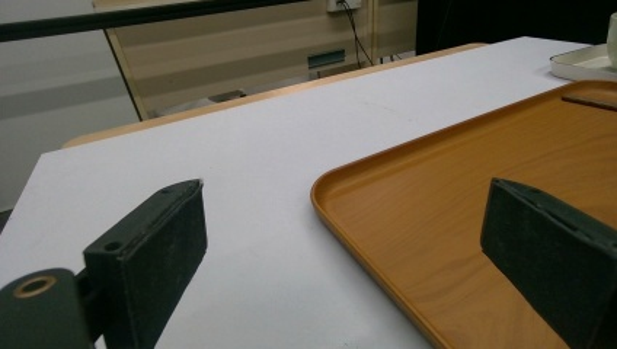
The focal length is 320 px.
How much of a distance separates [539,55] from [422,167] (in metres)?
0.41

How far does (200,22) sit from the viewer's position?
1233mm

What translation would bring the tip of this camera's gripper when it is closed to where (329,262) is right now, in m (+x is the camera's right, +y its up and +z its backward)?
(0.002, -0.044, -0.070)

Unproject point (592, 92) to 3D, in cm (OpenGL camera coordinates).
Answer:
(31.4, 9.1, -34.6)

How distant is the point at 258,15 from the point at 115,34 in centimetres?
54.3

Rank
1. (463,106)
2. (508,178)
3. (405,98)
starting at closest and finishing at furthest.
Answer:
(508,178) → (463,106) → (405,98)

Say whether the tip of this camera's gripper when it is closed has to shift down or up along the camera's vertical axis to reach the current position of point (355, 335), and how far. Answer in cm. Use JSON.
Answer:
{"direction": "down", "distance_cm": 6.7}

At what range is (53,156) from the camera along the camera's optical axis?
0.34m

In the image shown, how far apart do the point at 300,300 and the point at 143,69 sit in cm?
132.8

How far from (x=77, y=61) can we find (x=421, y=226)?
4.336 ft

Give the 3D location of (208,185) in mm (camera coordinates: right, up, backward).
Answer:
(-83, -9, -263)

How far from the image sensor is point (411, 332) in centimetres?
14.4

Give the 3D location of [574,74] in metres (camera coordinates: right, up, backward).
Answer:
(0.325, 0.122, -0.385)

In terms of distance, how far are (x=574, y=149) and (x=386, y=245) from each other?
0.631 feet

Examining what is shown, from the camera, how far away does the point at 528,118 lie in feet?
1.01

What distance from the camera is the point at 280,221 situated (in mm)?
217

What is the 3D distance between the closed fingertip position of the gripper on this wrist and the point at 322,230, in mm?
97

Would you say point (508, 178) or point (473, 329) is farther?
point (508, 178)

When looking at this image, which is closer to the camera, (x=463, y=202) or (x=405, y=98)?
(x=463, y=202)

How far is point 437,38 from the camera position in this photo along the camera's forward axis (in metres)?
1.40

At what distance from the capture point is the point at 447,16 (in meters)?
1.33

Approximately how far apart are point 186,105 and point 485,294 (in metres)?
1.43

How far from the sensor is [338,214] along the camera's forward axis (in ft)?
0.70

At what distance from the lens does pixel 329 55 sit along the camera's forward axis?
1.54 meters

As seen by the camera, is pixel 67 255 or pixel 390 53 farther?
pixel 390 53

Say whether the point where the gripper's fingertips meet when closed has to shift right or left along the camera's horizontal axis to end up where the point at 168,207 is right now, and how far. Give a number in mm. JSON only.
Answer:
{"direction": "left", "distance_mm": 44}

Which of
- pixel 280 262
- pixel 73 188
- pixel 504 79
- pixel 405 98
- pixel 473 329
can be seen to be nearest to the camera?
pixel 473 329
